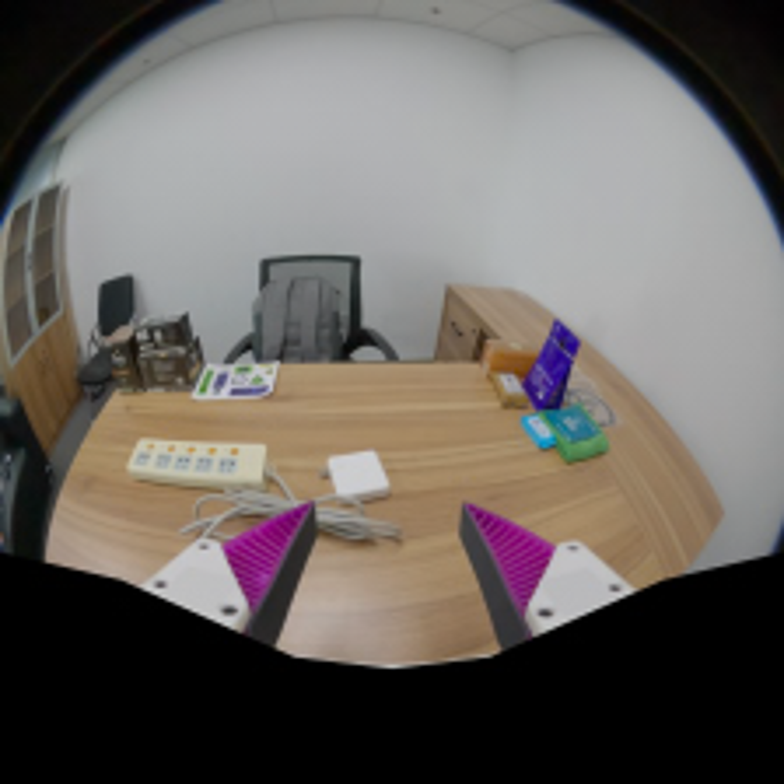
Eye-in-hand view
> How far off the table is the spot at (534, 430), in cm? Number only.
1.9
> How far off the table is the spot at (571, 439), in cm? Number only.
2.7
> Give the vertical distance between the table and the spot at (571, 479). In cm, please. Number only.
0.0
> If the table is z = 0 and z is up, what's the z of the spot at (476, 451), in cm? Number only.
0.0
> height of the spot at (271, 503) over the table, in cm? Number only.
4.4
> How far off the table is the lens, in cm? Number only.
38.3
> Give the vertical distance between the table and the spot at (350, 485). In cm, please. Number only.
2.3
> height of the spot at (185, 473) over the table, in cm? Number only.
3.4
